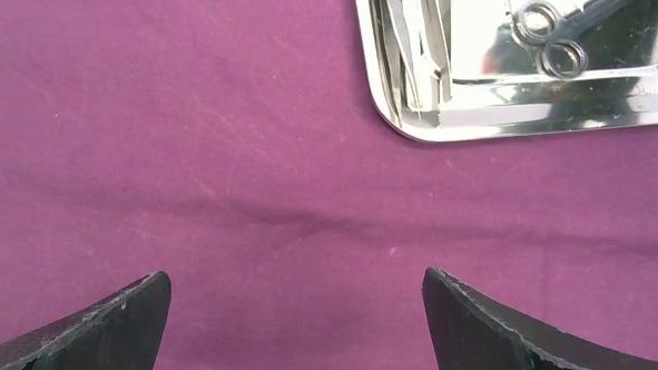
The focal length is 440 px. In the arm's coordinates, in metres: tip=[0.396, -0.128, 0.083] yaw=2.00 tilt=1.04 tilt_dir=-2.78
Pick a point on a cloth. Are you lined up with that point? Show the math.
Cloth: pixel (166, 113)
Going straight down, the gripper lands at: (286, 282)
Offset right in the picture ≈ -0.062 m
Offset up in the picture ≈ 0.082 m
Picture right, in the arm's axes = (cos(yaw), sin(yaw)) = (cos(2.00), sin(2.00)) = (-0.416, 0.909)
Picture up, in the arm's axes = (-sin(yaw), cos(yaw)) = (-0.909, -0.416)
Move = offset right · picture right + offset up · picture up = -0.062 · (-0.416, 0.909) + 0.082 · (-0.909, -0.416) = (-0.049, -0.090) m
Goal = tip + move = (0.396, -0.128) + (-0.049, -0.090) = (0.347, -0.218) m
Distance to move = √((-0.049)² + (-0.090)²) = 0.102 m
Lined up (within 0.02 m)? 0.102 ≥ 0.02, so no
